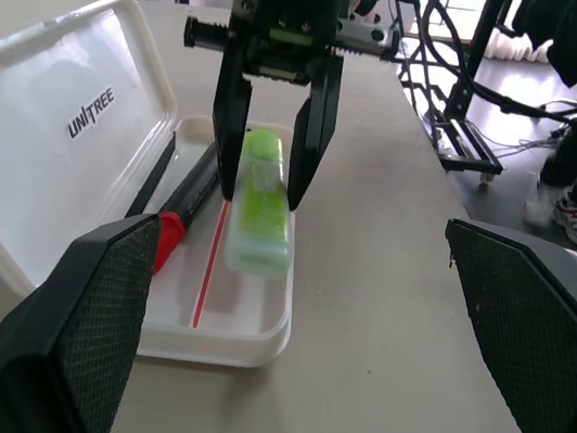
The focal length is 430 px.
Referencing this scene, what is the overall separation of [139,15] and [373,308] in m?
0.23

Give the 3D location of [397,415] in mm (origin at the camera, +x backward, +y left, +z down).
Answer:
(-157, -39, 72)

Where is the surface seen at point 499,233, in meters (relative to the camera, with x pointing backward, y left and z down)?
(-0.085, -0.042, 0.003)

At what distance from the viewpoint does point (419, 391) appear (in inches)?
6.52

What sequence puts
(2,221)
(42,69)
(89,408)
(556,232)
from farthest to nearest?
(556,232) → (42,69) → (2,221) → (89,408)

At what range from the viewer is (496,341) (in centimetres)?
8.2

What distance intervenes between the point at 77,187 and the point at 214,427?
0.404 feet

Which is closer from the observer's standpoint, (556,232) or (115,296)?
(115,296)

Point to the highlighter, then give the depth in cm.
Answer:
(259, 209), 19.7 cm

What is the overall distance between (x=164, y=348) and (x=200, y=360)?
0.01m

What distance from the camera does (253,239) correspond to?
7.21 inches

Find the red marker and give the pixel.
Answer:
[169, 233]

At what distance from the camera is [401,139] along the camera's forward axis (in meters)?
0.36

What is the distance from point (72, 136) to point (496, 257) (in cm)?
18.6

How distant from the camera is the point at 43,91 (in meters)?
0.18

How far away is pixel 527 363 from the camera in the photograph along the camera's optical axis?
73 mm

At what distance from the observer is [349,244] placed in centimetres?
23.4

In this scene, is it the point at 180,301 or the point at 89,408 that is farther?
the point at 180,301

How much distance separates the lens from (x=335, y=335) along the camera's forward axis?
0.18 m
